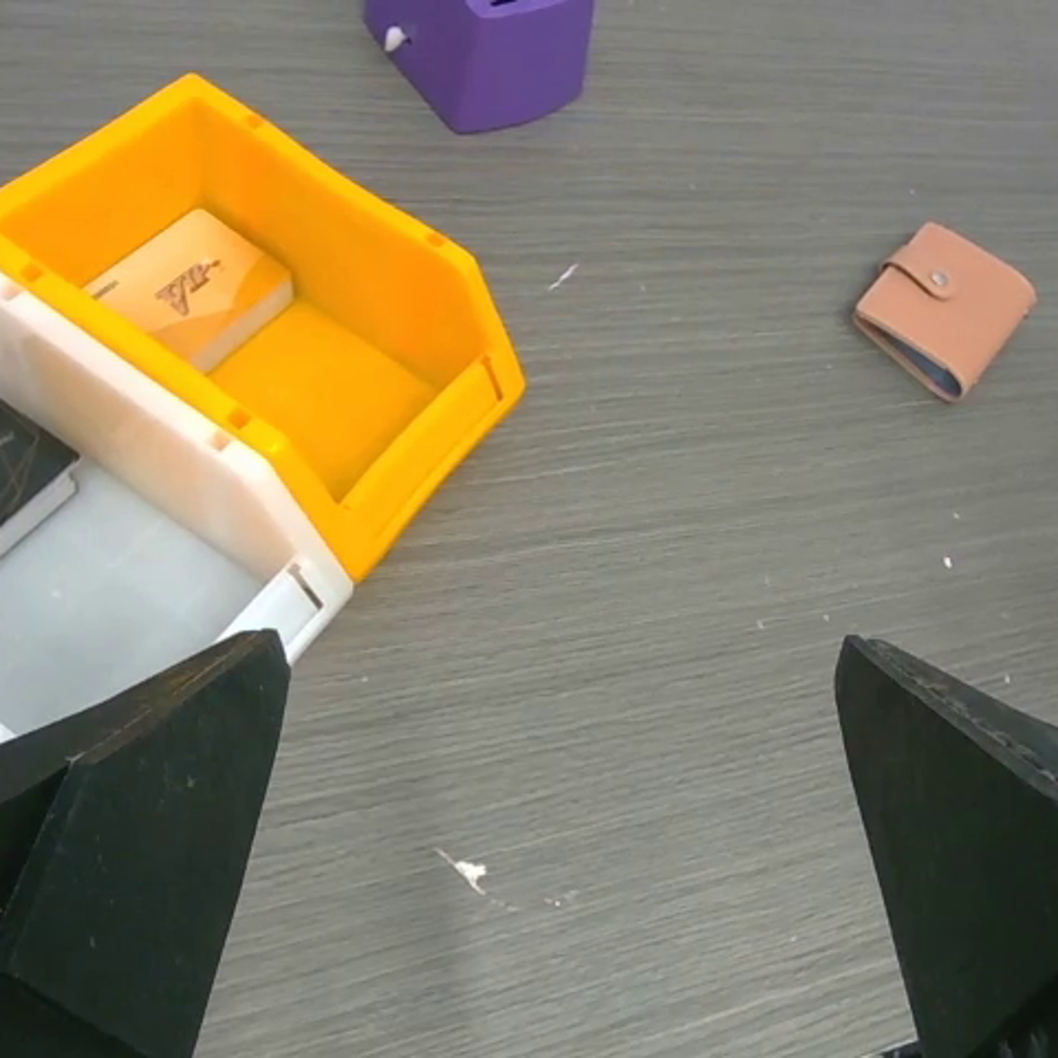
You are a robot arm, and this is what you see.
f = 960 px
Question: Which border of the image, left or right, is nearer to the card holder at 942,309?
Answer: right

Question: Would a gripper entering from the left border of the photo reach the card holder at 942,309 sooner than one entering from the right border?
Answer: no

